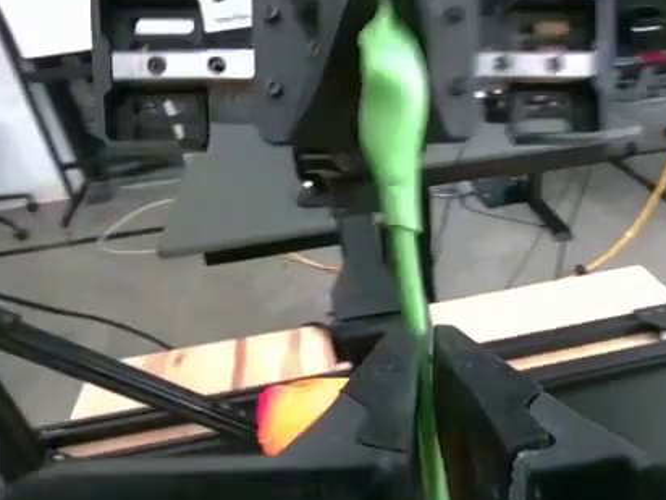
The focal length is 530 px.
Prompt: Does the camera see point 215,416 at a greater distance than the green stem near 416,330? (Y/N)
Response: Y

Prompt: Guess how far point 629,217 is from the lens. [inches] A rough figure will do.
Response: 92 inches

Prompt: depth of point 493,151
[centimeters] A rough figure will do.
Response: 79 centimeters

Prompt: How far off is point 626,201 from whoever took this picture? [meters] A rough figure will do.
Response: 2.47 meters

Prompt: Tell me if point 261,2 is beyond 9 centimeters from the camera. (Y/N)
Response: Y

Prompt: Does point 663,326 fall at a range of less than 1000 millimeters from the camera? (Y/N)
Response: Y

